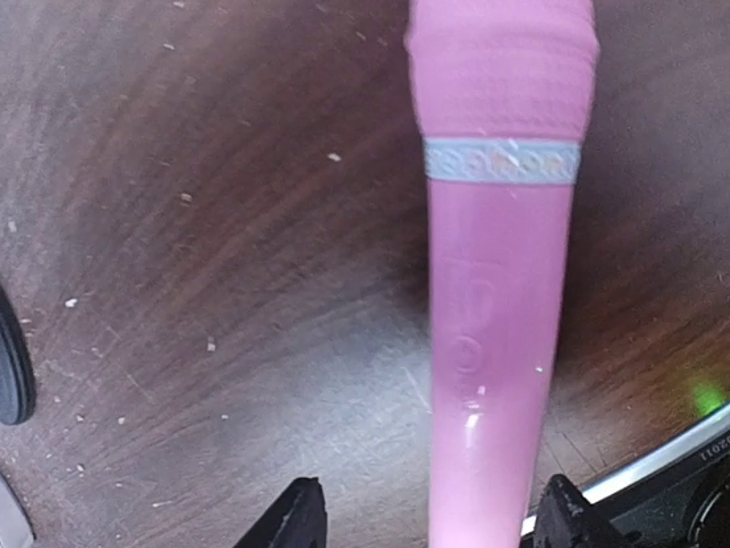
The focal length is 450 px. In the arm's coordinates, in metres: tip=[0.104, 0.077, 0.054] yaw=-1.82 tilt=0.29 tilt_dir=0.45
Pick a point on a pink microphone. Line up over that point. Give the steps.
Pink microphone: at (502, 44)
Going straight down, the gripper lands at: (446, 444)
Gap right in the image ≈ 0.014 m
Gap up in the image ≈ 0.099 m
Image right, in the arm's axes = (cos(yaw), sin(yaw)) = (cos(-1.82), sin(-1.82)) = (-0.247, -0.969)
Image up, in the arm's axes = (-sin(yaw), cos(yaw)) = (0.969, -0.247)
Move = gap right * image right + gap up * image up = 0.014 * (-0.247, -0.969) + 0.099 * (0.969, -0.247) = (0.092, -0.038) m
Goal = tip + move = (0.104, 0.077) + (0.092, -0.038) = (0.196, 0.039) m
Length of the move = sqrt(0.092^2 + (-0.038)^2) = 0.100 m
Lined up already (within 0.02 m)? 0.100 >= 0.02, so no
